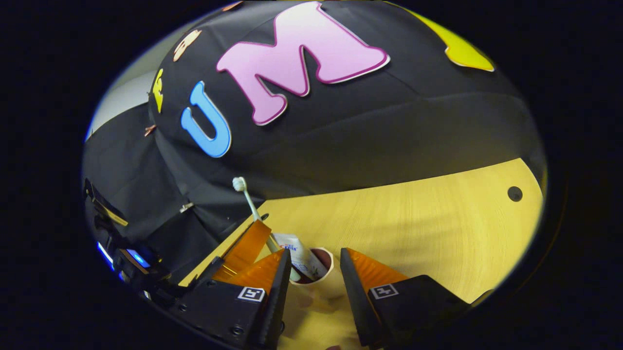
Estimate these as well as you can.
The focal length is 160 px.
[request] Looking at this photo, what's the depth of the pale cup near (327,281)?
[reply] About 15.6 centimeters.
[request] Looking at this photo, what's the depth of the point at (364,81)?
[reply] About 22.7 centimeters.
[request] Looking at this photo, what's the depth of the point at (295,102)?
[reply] About 31.1 centimeters.
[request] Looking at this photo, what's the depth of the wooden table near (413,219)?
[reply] About 25.0 centimeters.
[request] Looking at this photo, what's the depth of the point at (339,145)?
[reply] About 35.8 centimeters.
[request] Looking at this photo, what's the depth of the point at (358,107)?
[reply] About 27.2 centimeters.
